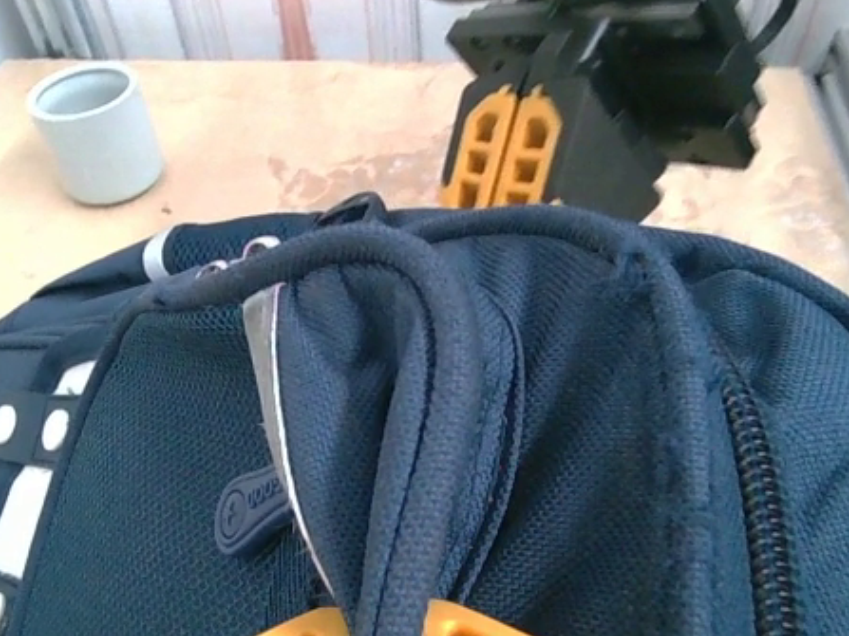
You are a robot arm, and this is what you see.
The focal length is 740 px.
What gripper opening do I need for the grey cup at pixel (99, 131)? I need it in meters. roughly 0.070 meters
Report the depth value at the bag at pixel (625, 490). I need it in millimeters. About 100 millimeters.
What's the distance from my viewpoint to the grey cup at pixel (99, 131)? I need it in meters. About 0.485 meters.
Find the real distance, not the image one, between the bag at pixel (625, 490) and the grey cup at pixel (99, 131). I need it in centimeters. Around 47.3 centimeters, point to point.
